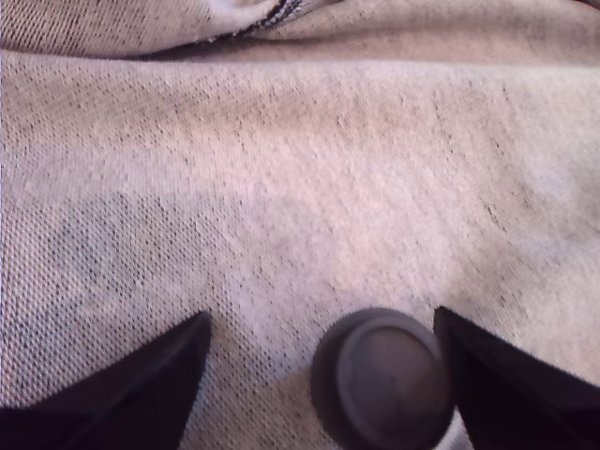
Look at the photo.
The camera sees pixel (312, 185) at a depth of 5.8 in.
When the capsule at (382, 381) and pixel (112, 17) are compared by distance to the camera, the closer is the capsule at (382, 381).
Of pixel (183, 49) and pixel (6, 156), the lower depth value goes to pixel (6, 156).
